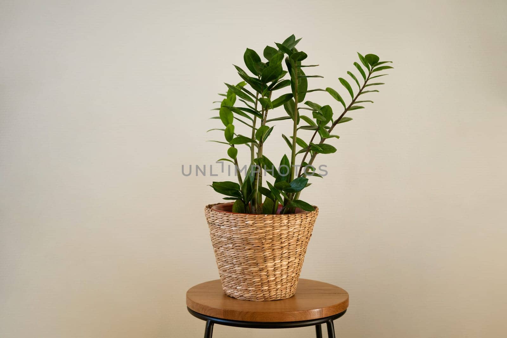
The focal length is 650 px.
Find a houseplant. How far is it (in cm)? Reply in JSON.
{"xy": [276, 205], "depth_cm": 132.9}
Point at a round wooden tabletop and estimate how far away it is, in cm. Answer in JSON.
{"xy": [270, 310], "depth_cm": 122.5}
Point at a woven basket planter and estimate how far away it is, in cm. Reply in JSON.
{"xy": [259, 251], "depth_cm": 126.3}
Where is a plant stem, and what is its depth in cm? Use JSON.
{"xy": [293, 139], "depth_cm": 134.0}
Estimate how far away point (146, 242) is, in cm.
182.0
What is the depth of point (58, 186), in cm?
181.0
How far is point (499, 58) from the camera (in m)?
1.818
